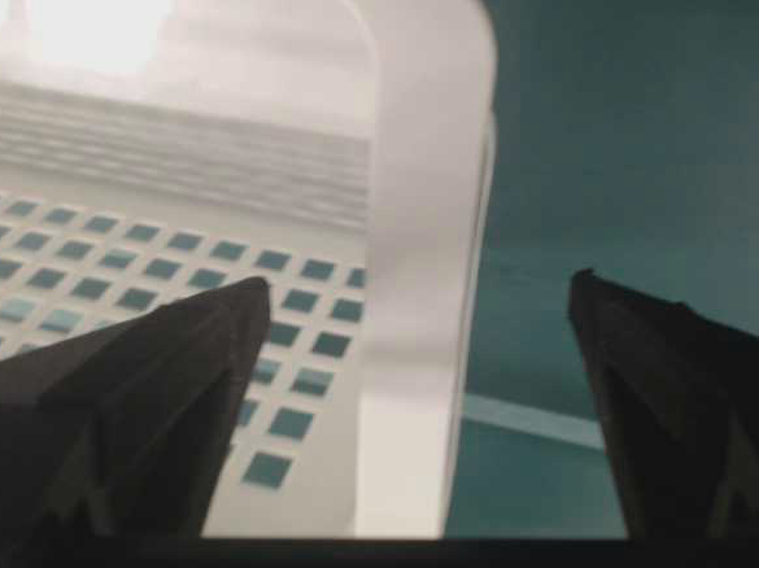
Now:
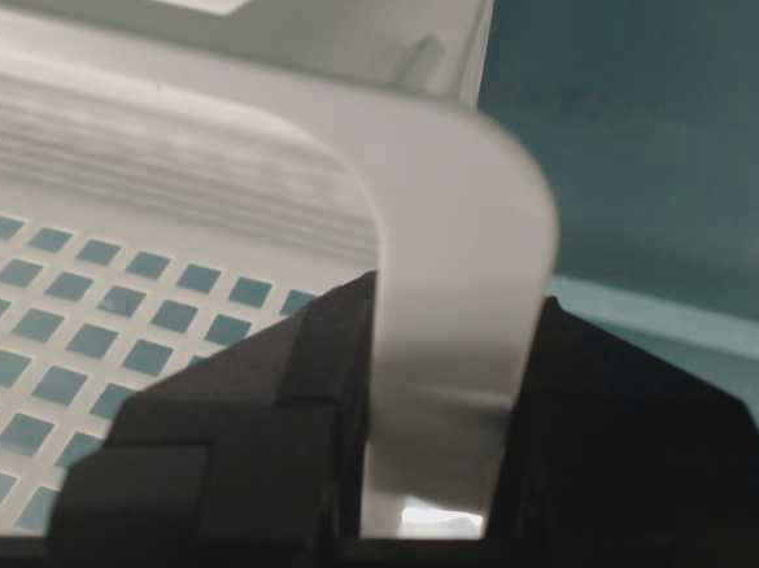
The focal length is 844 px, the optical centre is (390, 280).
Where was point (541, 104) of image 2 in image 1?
[485, 295]
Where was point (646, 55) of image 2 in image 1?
[556, 261]
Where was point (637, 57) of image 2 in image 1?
[550, 263]
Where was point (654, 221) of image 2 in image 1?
[581, 376]
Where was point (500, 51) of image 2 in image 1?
hidden
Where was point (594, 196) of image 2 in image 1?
[534, 359]
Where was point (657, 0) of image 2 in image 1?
[558, 226]
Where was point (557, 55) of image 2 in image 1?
[492, 262]
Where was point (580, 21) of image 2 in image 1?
[505, 239]
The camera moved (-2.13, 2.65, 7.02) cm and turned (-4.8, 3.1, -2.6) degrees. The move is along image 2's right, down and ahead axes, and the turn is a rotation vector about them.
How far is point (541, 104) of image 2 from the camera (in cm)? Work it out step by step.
Match in image 1: (485, 295)
Lens distortion: small
Corrected for the turn = (485, 295) rotated by (4.8, -3.1, 2.6) degrees = (440, 228)
Parallax in y = 228 - 104 = 124 px
Pixels from centre = 228 - 280 = -52 px
Depth = (focal length × move down - pixels from centre × move ahead) / parallax = (844 × 2.65 - (-52) × 7.02) / 124 = (2236.6 - (-365.04)) / 124 = 2601.64 / 124 = 21.0 cm
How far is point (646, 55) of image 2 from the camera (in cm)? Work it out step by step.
Match in image 1: (556, 261)
Lens distortion: small
Corrected for the turn = (556, 261) rotated by (4.8, -3.1, 2.6) degrees = (512, 197)
Parallax in y = 197 - 55 = 142 px
Pixels from centre = 197 - 280 = -83 px
Depth = (focal length × move down - pixels from centre × move ahead) / parallax = (844 × 2.65 - (-83) × 7.02) / 142 = (2236.6 - (-582.66)) / 142 = 2819.26 / 142 = 19.9 cm
